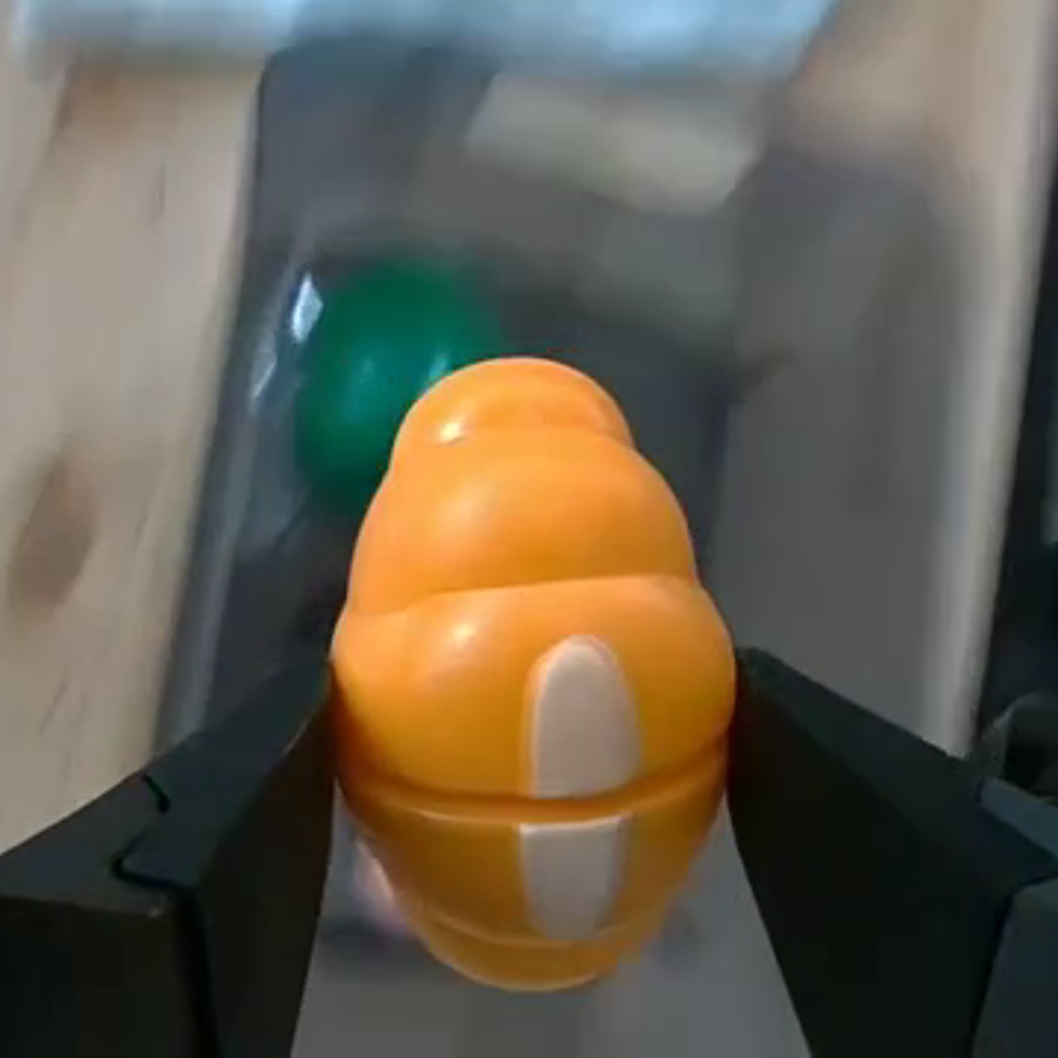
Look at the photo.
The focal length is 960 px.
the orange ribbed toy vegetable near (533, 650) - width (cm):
4
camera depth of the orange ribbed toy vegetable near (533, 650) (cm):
9
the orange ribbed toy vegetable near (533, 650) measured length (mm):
69
